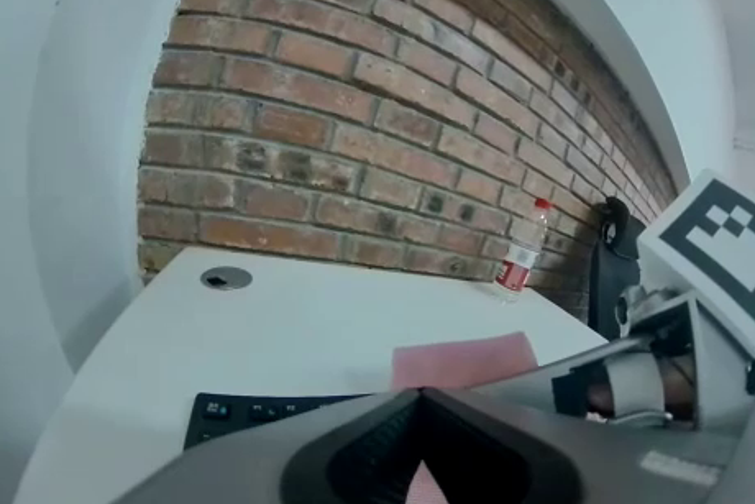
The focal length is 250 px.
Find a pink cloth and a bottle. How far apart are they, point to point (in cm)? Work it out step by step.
Pink cloth: pixel (485, 360), depth ≈ 14.1 cm
Bottle: pixel (526, 248), depth ≈ 46.2 cm
Difference in the image plane ≈ 20.2 cm
Depth difference = 46.2 - 14.1 = 32.1 cm
Total distance = √(difference in the image plane² + depth difference²) = √(20.2² + 32.1²) = 37.9 cm
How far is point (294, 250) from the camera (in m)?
0.398
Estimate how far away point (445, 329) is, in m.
0.345
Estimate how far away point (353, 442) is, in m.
0.061
